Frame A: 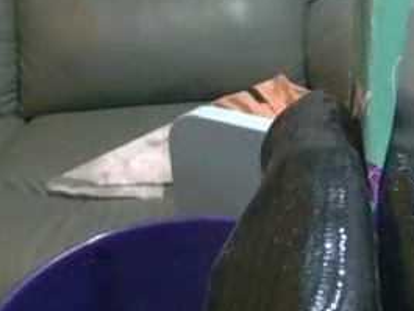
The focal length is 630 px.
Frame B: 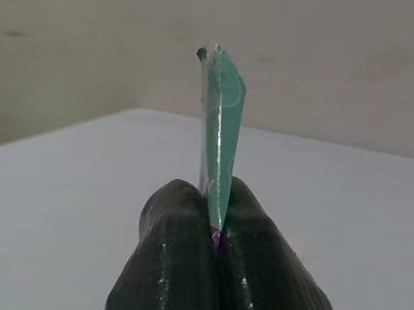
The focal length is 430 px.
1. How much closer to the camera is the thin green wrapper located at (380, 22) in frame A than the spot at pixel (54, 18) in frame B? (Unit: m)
0.818 meters
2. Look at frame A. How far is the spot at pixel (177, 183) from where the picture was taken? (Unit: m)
0.701 meters
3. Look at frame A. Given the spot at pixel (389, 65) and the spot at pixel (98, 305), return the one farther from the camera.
the spot at pixel (98, 305)
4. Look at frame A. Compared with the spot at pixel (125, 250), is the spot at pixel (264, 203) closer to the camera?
yes
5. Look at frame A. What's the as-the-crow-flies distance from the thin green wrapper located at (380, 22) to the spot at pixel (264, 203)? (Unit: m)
0.025 meters
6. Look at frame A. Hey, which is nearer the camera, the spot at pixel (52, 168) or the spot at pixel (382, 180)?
the spot at pixel (382, 180)
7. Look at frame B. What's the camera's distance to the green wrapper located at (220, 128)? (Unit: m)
0.085 meters
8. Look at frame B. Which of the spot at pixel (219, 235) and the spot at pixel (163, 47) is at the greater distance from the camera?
the spot at pixel (163, 47)
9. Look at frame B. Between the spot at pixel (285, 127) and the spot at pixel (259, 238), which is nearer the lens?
the spot at pixel (259, 238)
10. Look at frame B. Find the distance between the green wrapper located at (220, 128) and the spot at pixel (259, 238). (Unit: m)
0.025 meters
